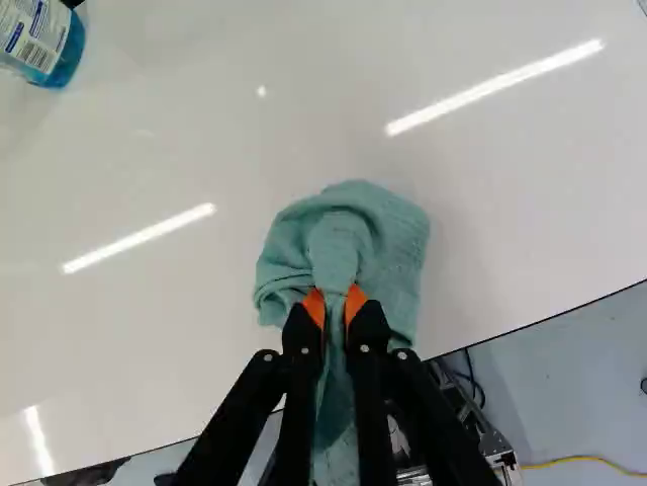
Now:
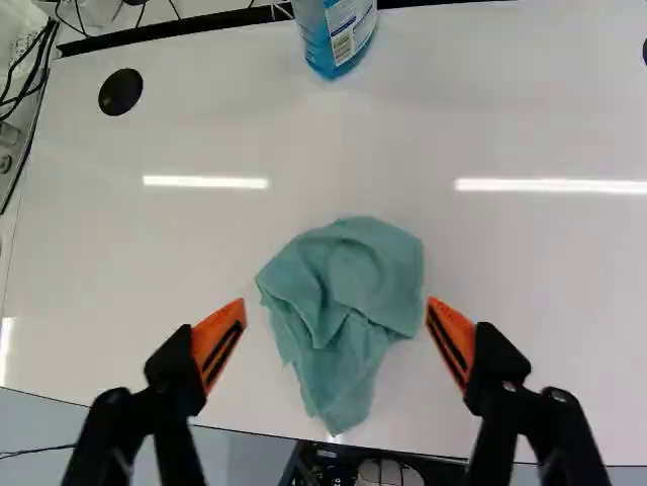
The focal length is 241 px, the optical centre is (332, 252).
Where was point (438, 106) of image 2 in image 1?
[158, 64]
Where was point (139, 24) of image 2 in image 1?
out of view
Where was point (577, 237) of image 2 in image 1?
[328, 135]
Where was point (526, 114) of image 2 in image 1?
[240, 31]
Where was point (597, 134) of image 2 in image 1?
[316, 16]
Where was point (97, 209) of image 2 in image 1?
out of view
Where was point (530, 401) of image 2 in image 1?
on the gripper
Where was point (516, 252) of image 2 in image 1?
[276, 178]
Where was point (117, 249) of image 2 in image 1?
out of view
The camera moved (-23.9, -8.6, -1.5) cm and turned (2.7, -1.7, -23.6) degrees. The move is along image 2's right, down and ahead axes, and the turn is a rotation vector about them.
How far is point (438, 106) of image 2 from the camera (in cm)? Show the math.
In image 1: (158, 64)
Lens distortion: small
Corrected for the turn = (158, 64) rotated by (-2.7, 1.7, 23.6) degrees = (257, 35)
Parallax in x = 257 - 438 = -181 px
Pixels from centre = 257 - 332 = -75 px
Depth = (focal length × move right - pixels from centre × move ahead) / parallax = (241 × (-23.9) - (-75) × (-1.5)) / (-181) = (-5759.9 - 112.5) / (-181) = -5872.4 / (-181) = 32.4 cm
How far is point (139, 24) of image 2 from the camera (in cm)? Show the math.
In image 1: out of view, so can't triangulate
Depth ≈ 39.6 cm
